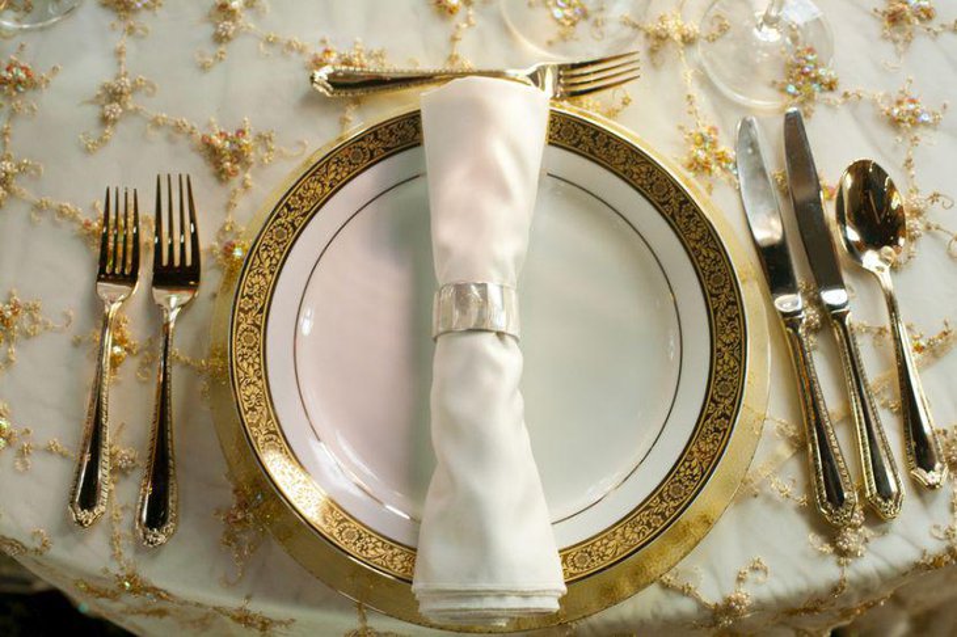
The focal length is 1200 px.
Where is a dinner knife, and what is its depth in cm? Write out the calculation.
Location: (839, 313)
Opposite edges: (788, 113), (890, 518)
Apparent size = sqrt((890 - 788)^2 + (518 - 113)^2) = 418 px
Actual size: about 24.3 cm
Depth = focal length * actual size / apparent size = 1200 * 24.3 / 418 = 69.8 cm
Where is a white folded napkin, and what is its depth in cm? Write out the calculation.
Location: (483, 368)
Opposite edges: (479, 77), (487, 624)
Apparent size = sqrt((487 - 479)^2 + (624 - 77)^2) = 547 px
Actual size: about 28.5 cm
Depth = focal length * actual size / apparent size = 1200 * 28.5 / 547 = 62.5 cm
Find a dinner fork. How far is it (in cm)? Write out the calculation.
Location: (171, 303)
Opposite edges: (155, 544), (181, 174)
Apparent size = sqrt((181 - 155)^2 + (544 - 174)^2) = 371 px
Actual size: about 20.7 cm
Depth = focal length * actual size / apparent size = 1200 * 20.7 / 371 = 67.0 cm
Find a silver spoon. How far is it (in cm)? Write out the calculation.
Location: (877, 254)
Opposite edges: (859, 160), (932, 488)
Apparent size = sqrt((932 - 859)^2 + (488 - 160)^2) = 336 px
Actual size: about 20.1 cm
Depth = focal length * actual size / apparent size = 1200 * 20.1 / 336 = 71.8 cm
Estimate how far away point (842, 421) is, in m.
0.686
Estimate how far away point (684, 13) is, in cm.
78.7
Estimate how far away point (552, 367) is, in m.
0.680
